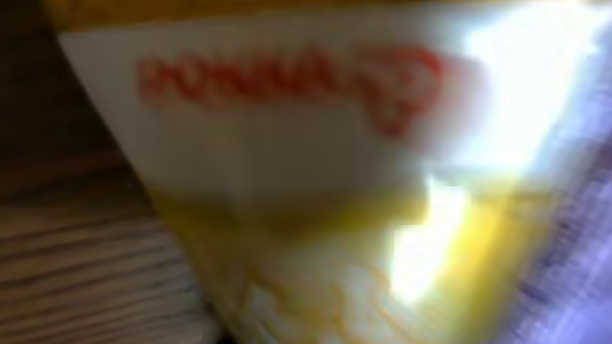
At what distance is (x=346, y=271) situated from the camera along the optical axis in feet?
0.223

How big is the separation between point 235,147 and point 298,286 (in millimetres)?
27

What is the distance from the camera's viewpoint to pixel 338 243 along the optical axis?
68 millimetres

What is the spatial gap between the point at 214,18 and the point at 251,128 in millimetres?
19

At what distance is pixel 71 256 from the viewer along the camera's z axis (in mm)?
98

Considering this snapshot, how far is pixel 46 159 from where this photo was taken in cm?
8.5

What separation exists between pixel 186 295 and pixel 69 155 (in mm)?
50

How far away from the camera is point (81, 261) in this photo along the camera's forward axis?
99 millimetres

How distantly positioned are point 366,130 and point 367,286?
1.09 inches

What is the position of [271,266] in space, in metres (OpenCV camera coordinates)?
(-0.006, 0.017, 0.069)

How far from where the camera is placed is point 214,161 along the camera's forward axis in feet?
0.229

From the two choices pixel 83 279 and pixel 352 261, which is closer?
pixel 352 261

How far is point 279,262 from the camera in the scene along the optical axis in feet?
0.224

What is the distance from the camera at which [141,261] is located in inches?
4.08

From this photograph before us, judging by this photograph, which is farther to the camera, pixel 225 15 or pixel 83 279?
pixel 83 279

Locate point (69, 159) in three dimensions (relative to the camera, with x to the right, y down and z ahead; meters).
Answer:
(-0.051, -0.003, 0.086)

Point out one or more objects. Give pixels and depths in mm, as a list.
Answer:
- pouch (330, 196): 68 mm
